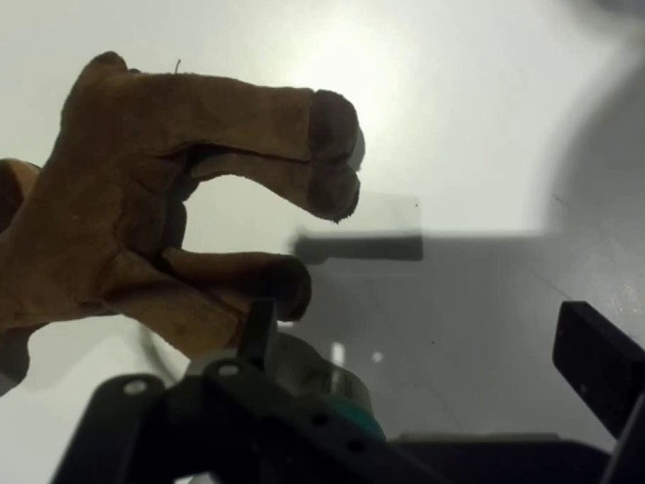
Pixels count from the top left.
Report the depth value at the spot at [520, 81]. (Unit: cm) -> 23.0 cm
I'd like to know which is nearer the camera: the spot at [279, 24] or the spot at [158, 389]. -> the spot at [158, 389]
Is it the spot at [360, 149] or the spot at [580, 447] that's closer to the camera? -> the spot at [580, 447]
Give me the range from the camera to the spot at [428, 284]. (Unit: cm) -> 24.9 cm
Let me know the depth of the spot at [401, 125]. (Unit: cm) -> 23.8 cm
Please determine how far apart the spot at [360, 149] and the spot at [279, 24] are. (Unit: cm) -> 6.6 cm
